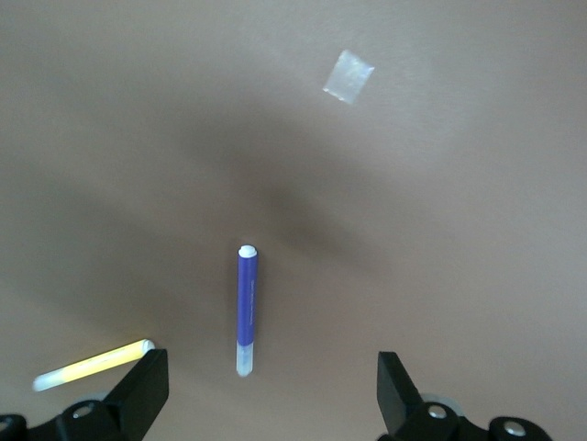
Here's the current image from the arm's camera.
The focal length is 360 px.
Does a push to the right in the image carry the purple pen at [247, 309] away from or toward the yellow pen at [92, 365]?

away from

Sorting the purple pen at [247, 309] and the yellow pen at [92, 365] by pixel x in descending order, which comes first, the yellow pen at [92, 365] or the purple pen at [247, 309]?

the purple pen

